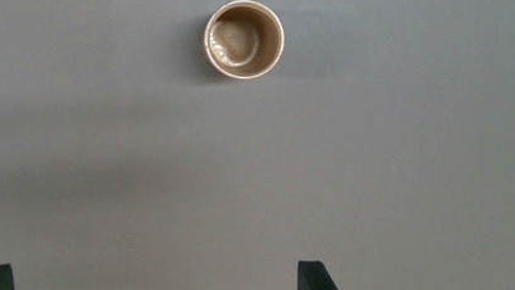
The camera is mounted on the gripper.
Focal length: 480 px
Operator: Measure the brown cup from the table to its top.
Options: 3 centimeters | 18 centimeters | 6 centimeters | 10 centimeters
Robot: 10 centimeters
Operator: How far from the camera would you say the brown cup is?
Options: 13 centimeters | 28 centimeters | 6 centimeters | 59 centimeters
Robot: 59 centimeters
